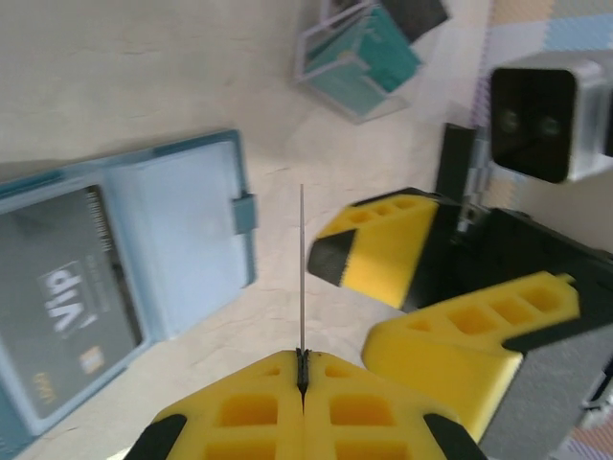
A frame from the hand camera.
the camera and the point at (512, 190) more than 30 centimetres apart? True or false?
True.
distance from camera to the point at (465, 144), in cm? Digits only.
51.5
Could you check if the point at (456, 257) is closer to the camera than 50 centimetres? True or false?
True.
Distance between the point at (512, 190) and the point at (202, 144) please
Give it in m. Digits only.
0.626
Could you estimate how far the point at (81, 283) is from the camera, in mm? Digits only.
158
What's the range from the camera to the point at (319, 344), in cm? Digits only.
36.7
